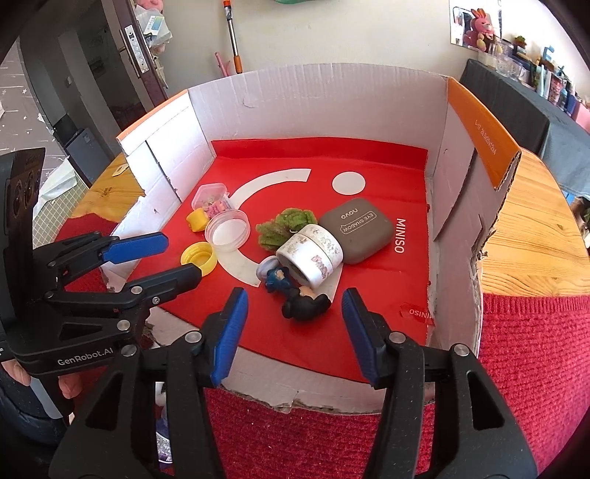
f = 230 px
From the camera, how far is point (338, 175)? Tell me briefly.
The camera is 223 mm from point (338, 175).

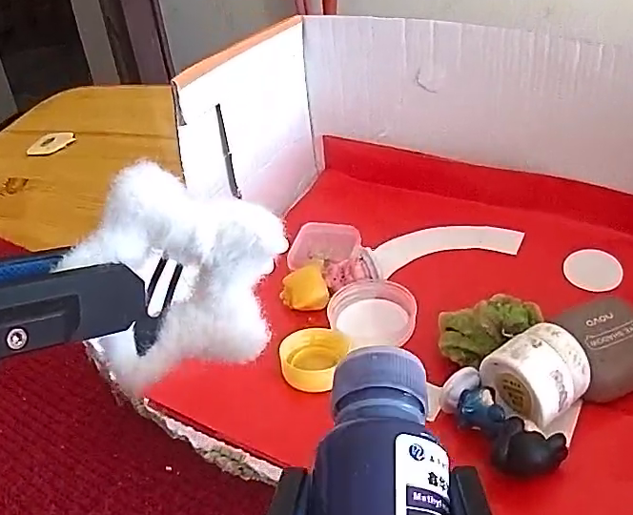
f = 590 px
From the camera, how far is point (459, 196)? Tell me briefly.
The camera is 344 mm from point (459, 196).

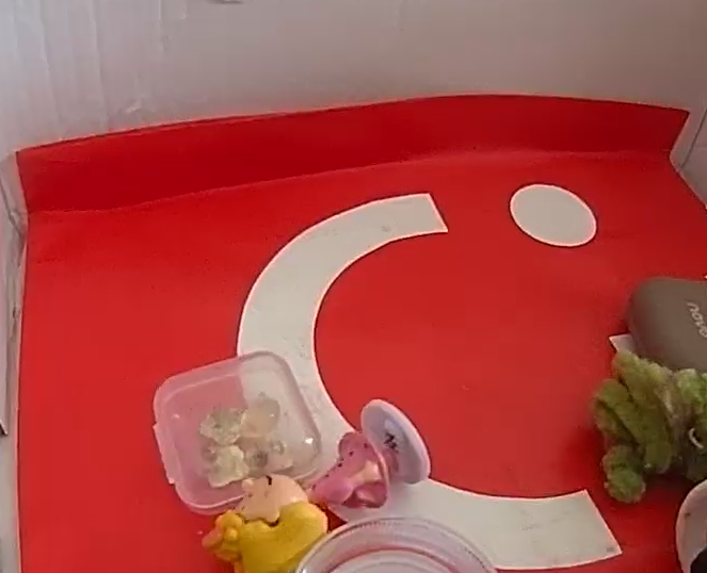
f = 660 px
From the camera, how far is point (662, 54)? Tell me briefly.
The camera is 229 mm from point (662, 54).

